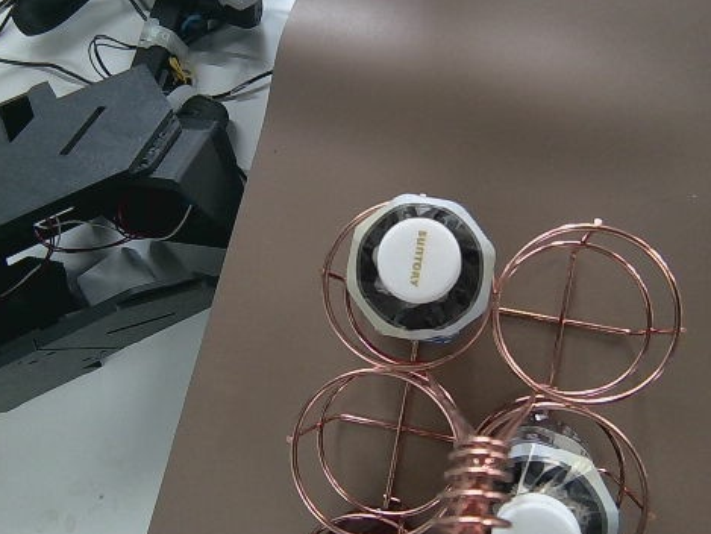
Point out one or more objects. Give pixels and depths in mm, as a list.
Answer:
- basket (587, 325): 443 mm
- tea (420, 263): 265 mm

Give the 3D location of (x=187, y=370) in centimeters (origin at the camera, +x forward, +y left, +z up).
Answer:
(58.5, 14.1, -8.7)

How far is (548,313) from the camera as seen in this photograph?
0.449 m

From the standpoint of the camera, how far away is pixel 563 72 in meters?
0.463

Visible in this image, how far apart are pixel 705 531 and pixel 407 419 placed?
19.1 centimetres

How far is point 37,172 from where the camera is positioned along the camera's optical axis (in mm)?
466

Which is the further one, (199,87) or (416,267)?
(199,87)

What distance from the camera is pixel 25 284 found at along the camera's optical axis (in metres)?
0.567

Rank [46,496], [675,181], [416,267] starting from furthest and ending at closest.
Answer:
[46,496]
[675,181]
[416,267]

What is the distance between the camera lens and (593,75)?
18.10 inches

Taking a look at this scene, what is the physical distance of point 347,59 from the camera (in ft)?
1.596

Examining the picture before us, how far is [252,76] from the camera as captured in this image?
61.1cm

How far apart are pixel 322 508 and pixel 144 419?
206 mm

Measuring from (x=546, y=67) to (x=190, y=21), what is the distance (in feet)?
0.985

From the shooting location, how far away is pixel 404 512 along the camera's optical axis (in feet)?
1.436

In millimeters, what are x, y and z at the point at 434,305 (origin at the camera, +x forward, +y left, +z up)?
(281, -31, -15)

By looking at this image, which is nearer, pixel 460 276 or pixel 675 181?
pixel 460 276

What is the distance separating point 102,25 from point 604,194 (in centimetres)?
46.2
